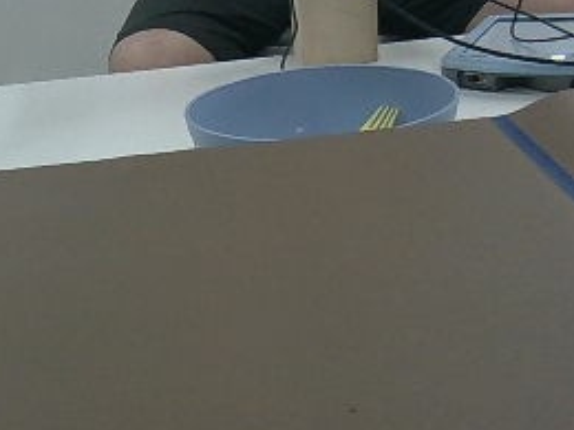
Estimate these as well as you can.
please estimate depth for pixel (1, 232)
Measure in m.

Approximately 0.534 meters

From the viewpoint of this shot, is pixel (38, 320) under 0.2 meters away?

No

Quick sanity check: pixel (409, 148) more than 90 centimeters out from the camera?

No

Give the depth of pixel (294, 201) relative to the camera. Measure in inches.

Approximately 21.4 inches

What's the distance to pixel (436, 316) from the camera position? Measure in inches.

Approximately 16.3 inches

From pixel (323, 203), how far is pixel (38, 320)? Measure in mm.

Approximately 169 millimeters

